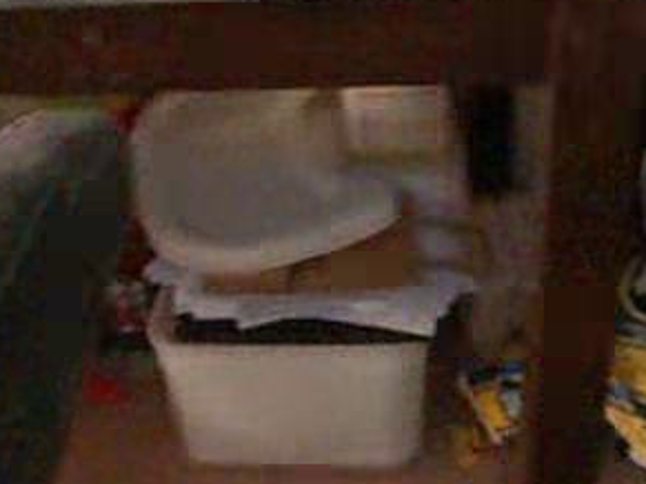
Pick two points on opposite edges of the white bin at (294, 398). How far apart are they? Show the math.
Actual size ≈ 31.2 cm
Edges: (162, 371), (423, 425)
Apparent size = √((423 - 162)² + (425 - 371)²) = 267 px
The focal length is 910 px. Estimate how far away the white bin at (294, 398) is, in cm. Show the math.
Depth = focal length · actual size / apparent size = 910 · 31.2 / 267 = 106.3 cm
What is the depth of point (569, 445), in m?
0.78
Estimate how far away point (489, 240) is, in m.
1.11
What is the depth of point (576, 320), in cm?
70.3
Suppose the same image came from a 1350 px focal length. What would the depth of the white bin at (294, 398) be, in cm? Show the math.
Depth = focal length · actual size / apparent size = 1350 · 31.2 / 267 = 157.8 cm
